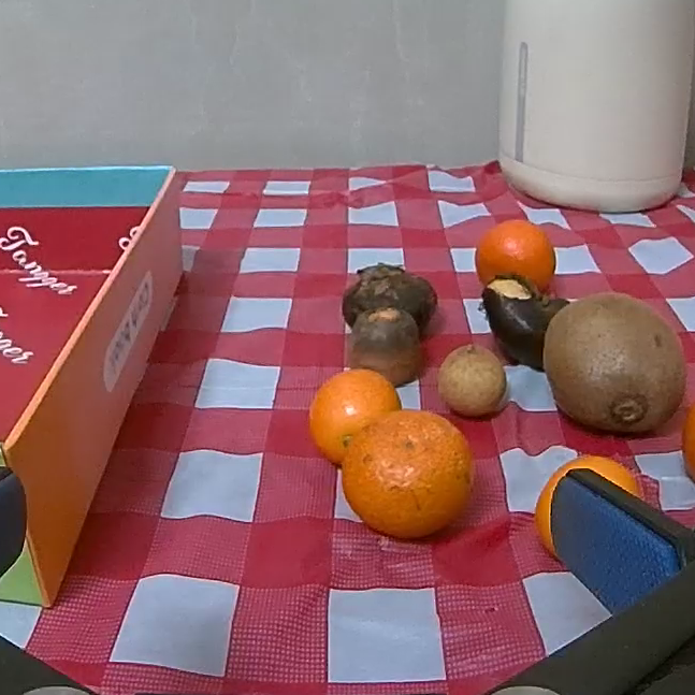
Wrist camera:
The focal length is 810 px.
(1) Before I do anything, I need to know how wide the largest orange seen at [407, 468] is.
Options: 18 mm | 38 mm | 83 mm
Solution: 38 mm
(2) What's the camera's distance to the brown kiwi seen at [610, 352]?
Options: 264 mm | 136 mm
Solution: 264 mm
